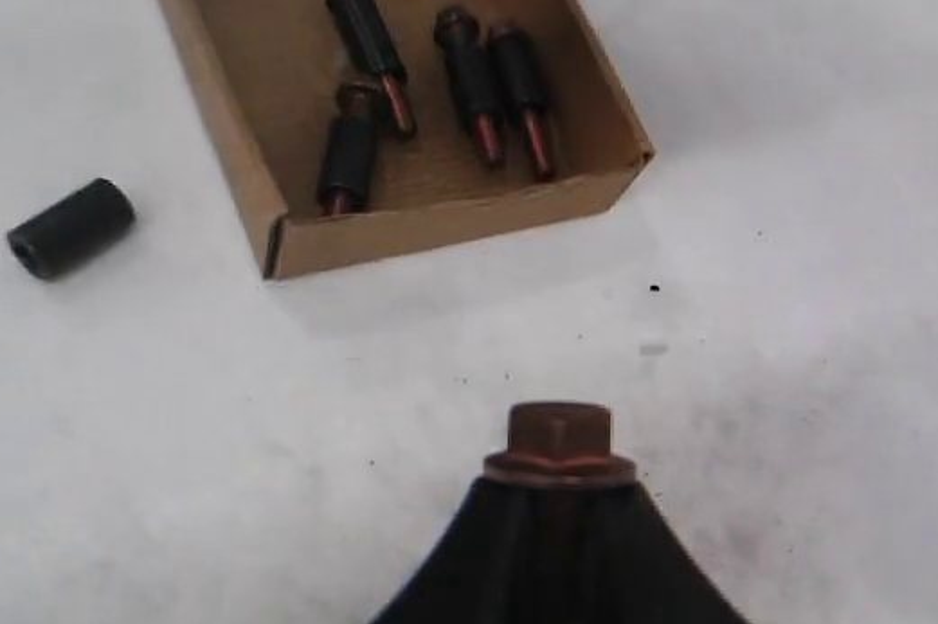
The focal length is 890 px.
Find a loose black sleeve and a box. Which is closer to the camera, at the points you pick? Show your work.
Loose black sleeve: pixel (72, 229), depth: about 30.3 cm
Box: pixel (445, 229), depth: about 34.7 cm
Compare the depths: 30.3 < 34.7
Answer: loose black sleeve
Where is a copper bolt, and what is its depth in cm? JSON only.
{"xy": [560, 436], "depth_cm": 11.0}
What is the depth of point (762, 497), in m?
0.37
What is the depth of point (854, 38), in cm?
57.6
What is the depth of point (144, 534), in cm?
27.9
